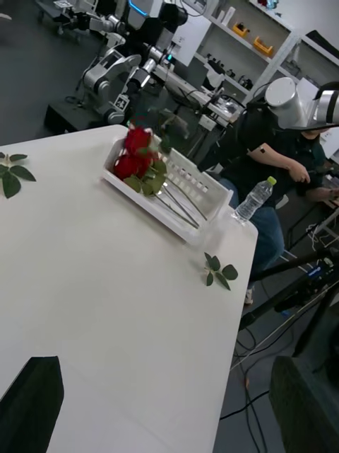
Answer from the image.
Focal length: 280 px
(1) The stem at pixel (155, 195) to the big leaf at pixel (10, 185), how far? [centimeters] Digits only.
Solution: 39.7
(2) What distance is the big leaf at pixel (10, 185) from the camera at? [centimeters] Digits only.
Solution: 59.7
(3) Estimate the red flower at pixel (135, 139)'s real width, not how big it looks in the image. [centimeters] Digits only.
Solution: 6.3
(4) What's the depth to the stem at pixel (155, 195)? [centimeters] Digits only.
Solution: 85.3
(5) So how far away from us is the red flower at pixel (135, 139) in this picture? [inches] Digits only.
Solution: 30.4
